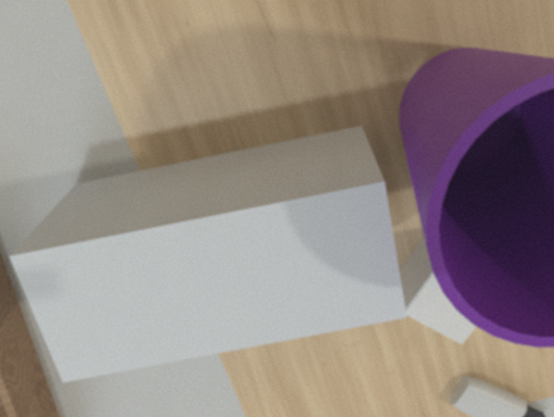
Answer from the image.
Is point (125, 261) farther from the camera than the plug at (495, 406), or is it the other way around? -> Farther: the plug at (495, 406)
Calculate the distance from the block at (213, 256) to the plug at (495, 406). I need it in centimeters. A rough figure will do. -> It's about 16 centimeters.
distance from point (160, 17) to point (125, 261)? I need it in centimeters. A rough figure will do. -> They're about 9 centimeters apart.
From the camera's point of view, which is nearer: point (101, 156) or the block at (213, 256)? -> The block at (213, 256) is closer to the camera.
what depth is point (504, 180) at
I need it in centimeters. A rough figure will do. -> About 23 centimeters.
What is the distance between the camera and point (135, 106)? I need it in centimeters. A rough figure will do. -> Maybe 25 centimeters.
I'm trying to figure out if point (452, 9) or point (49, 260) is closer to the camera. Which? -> It looks like point (49, 260) is nearer.
